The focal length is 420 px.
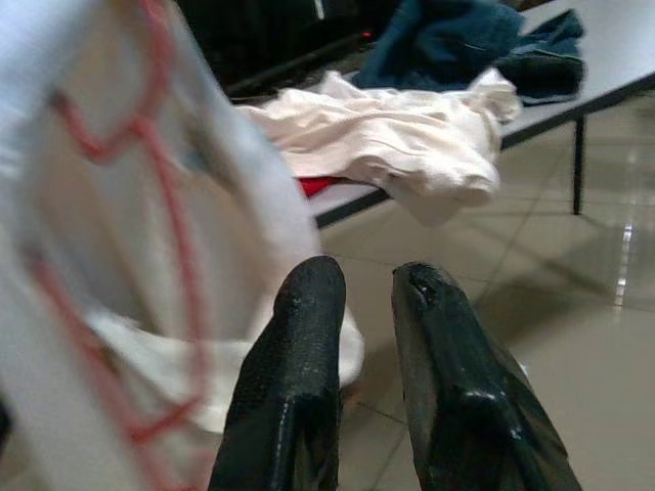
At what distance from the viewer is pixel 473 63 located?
57.1 centimetres

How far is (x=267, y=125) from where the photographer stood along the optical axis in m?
0.440

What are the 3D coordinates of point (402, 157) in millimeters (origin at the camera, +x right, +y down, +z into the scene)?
(66, -81, 370)

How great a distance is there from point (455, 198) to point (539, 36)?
0.468 meters

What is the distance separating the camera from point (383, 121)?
0.400 meters

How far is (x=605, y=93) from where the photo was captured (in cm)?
47.4

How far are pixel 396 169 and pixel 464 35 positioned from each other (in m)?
0.324

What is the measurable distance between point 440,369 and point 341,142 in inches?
14.76

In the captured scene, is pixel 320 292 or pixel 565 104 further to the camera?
pixel 565 104

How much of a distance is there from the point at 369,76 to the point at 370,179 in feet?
1.035

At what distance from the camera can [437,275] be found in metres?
0.085

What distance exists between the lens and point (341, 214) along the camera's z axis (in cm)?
40.0

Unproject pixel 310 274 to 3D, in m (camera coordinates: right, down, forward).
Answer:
(-0.004, 0.006, 0.083)

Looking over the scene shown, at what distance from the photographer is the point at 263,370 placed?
63mm

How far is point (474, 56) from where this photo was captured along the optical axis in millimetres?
564

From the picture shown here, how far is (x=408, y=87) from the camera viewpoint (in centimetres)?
63.0

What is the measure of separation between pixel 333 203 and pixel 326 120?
94 mm

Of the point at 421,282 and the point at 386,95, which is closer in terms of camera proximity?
the point at 421,282

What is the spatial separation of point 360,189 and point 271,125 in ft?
0.405

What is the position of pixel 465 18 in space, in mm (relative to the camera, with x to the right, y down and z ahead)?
(188, -316, 562)

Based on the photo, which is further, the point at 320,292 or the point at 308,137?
the point at 308,137
